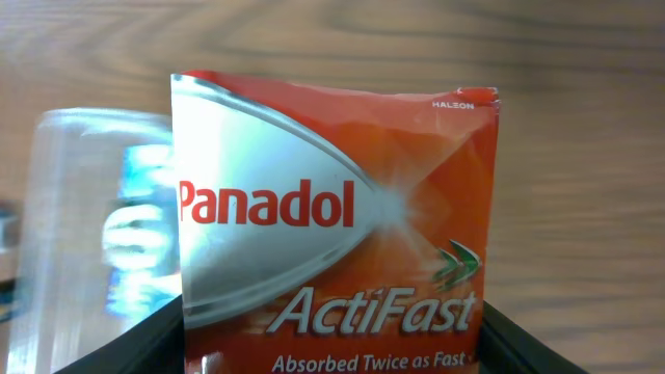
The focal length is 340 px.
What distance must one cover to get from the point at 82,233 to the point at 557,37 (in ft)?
1.751

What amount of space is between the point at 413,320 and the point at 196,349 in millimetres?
44

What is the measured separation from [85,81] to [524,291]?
1.742 ft

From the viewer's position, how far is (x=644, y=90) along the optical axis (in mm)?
218

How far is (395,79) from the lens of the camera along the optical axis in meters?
0.279

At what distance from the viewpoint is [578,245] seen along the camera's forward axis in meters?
0.229

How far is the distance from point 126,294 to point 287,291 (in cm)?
35.6

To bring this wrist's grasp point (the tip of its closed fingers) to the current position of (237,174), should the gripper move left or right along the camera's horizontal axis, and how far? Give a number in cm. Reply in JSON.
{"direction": "left", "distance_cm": 1.8}

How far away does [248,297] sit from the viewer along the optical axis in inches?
2.64

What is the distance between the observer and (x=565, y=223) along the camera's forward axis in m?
0.232

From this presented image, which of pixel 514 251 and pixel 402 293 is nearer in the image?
pixel 402 293

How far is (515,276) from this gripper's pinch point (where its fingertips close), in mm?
203

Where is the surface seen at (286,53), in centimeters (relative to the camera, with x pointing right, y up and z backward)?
(-4.1, 12.5, -31.8)

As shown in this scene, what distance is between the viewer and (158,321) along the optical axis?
6.9 cm

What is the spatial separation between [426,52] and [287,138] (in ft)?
0.788

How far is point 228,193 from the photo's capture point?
0.067 meters

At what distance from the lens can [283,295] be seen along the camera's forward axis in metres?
0.067

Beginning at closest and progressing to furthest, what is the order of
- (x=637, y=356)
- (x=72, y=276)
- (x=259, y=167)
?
1. (x=259, y=167)
2. (x=637, y=356)
3. (x=72, y=276)

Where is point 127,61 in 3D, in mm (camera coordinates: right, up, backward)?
(-241, 148, -398)

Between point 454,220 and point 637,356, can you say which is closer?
point 454,220

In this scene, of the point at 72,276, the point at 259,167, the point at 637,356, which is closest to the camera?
the point at 259,167

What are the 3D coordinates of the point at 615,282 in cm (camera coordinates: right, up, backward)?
(18.9, -6.4, -22.1)

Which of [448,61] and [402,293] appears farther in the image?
[448,61]

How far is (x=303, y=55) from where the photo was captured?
1.020ft

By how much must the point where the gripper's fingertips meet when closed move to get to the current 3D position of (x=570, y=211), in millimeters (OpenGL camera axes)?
(167, 17, -136)

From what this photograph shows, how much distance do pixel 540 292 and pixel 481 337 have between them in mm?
208

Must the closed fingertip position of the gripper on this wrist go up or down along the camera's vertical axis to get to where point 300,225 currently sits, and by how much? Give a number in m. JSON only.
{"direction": "up", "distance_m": 0.027}
